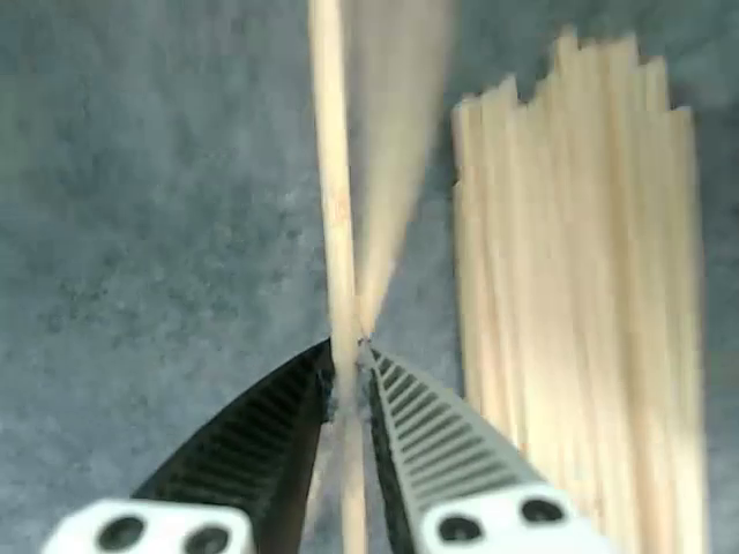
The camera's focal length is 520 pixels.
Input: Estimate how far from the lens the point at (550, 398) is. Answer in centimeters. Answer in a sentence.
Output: Relative to the camera, the point at (550, 398) sits at a depth of 17.2 cm.
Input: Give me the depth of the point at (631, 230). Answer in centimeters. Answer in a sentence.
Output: The point at (631, 230) lies at roughly 16.4 cm from the camera.
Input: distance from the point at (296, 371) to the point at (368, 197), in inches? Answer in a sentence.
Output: The Euclidean distance from the point at (296, 371) to the point at (368, 197) measures 2.9 in.
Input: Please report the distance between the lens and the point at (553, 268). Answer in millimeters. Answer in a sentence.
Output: In camera coordinates, the point at (553, 268) has a depth of 169 mm.
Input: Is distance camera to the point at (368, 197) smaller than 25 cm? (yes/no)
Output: Yes.
